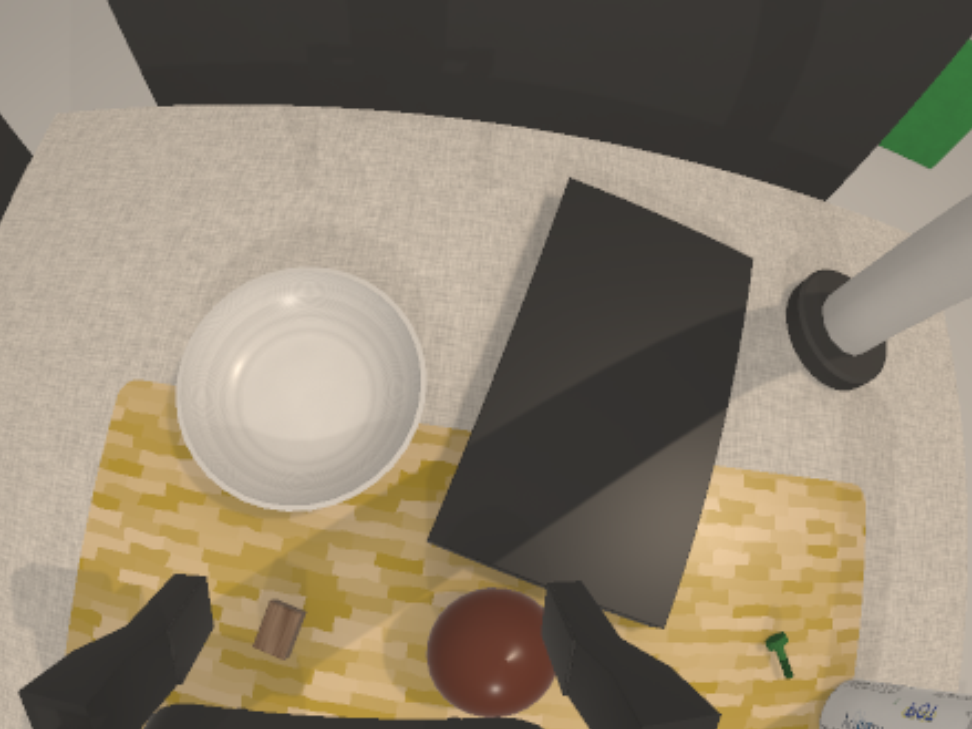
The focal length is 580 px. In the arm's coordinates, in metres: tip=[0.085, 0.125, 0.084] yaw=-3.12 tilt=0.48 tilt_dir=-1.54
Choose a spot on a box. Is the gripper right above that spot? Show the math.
Box: pixel (605, 408)
Going straight down, the gripper lands at: (394, 590)
Gap right in the image ≈ 0.118 m
Gap up in the image ≈ 0.097 m
Image right, in the arm's axes = (cos(yaw), sin(yaw)) = (cos(-3.12), sin(-3.12)) = (-1.000, -0.022)
Image up, in the arm's axes = (-sin(yaw), cos(yaw)) = (0.022, -1.000)
Move = gap right × image right + gap up × image up = 0.118 × (-1.000, -0.022) + 0.097 × (0.022, -1.000) = (-0.116, -0.100) m
Target = tip + move = (0.085, 0.125) + (-0.116, -0.100) = (-0.031, 0.025) m
Distance to move = √((-0.116)² + (-0.100)²) = 0.153 m
Lined up (within 0.02 m)? 0.153 ≥ 0.02, so no
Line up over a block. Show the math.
Block: pixel (280, 630)
Going straight down, the gripper lands at: (394, 590)
Gap right in the image ≈ -0.060 m
Gap up in the image ≈ -0.023 m
Image right, in the arm's axes = (cos(yaw), sin(yaw)) = (cos(-3.12), sin(-3.12)) = (-1.000, -0.022)
Image up, in the arm's axes = (-sin(yaw), cos(yaw)) = (0.022, -1.000)
Move = gap right × image right + gap up × image up = -0.060 × (-1.000, -0.022) + (-0.023) × (0.022, -1.000) = (0.059, 0.024) m
Target = tip + move = (0.085, 0.125) + (0.059, 0.024) = (0.144, 0.149) m
Distance to move = √(0.059² + 0.024²) = 0.064 m
Lined up already (within 0.02 m)? 0.064 ≥ 0.02, so no
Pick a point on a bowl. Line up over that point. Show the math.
Bowl: pixel (300, 388)
Going straight down, the gripper lands at: (394, 590)
Gap right in the image ≈ -0.057 m
Gap up in the image ≈ 0.115 m
Image right, in the arm's axes = (cos(yaw), sin(yaw)) = (cos(-3.12), sin(-3.12)) = (-1.000, -0.022)
Image up, in the arm's axes = (-sin(yaw), cos(yaw)) = (0.022, -1.000)
Move = gap right × image right + gap up × image up = -0.057 × (-1.000, -0.022) + 0.115 × (0.022, -1.000) = (0.060, -0.114) m
Target = tip + move = (0.085, 0.125) + (0.060, -0.114) = (0.145, 0.011) m
Distance to move = √(0.060² + (-0.114)²) = 0.129 m
Lined up already (within 0.02 m)? 0.129 ≥ 0.02, so no
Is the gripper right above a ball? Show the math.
Ball: pixel (490, 652)
Going straight down, the gripper lands at: (394, 590)
Gap right in the image ≈ 0.044 m
Gap up in the image ≈ -0.026 m
Image right, in the arm's axes = (cos(yaw), sin(yaw)) = (cos(-3.12), sin(-3.12)) = (-1.000, -0.022)
Image up, in the arm's axes = (-sin(yaw), cos(yaw)) = (0.022, -1.000)
Move = gap right × image right + gap up × image up = 0.044 × (-1.000, -0.022) + (-0.026) × (0.022, -1.000) = (-0.045, 0.025) m
Target = tip + move = (0.085, 0.125) + (-0.045, 0.025) = (0.040, 0.150) m
Distance to move = √((-0.045)² + 0.025²) = 0.051 m
Lined up (within 0.02 m)? 0.051 ≥ 0.02, so no
